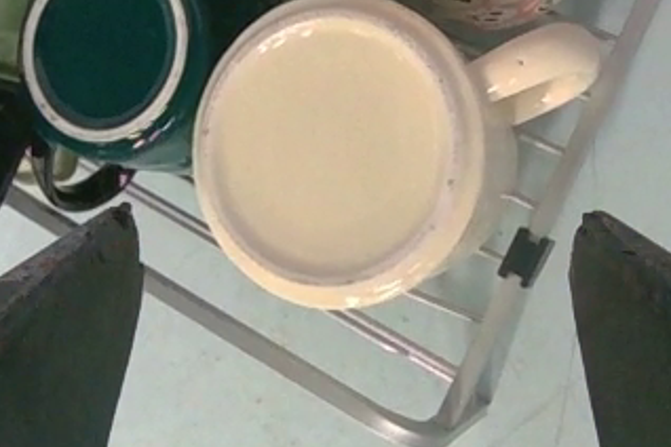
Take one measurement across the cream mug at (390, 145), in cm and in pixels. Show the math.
Physical span ≈ 9.3 cm
Endpoints: (366, 306), (411, 10)
Span in pixels = sqrt((411 - 366)^2 + (306 - 10)^2) = 299 px
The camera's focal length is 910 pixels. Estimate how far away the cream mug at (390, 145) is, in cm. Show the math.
Distance from the camera = focal length * physical span / span in pixels = 910 * 9.3 / 299 = 28.3 cm
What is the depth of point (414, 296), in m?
0.389
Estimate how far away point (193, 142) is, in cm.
30.9
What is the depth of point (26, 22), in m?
0.334
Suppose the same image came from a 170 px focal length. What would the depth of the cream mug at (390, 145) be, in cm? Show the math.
Distance from the camera = focal length * physical span / span in pixels = 170 * 9.3 / 299 = 5.3 cm
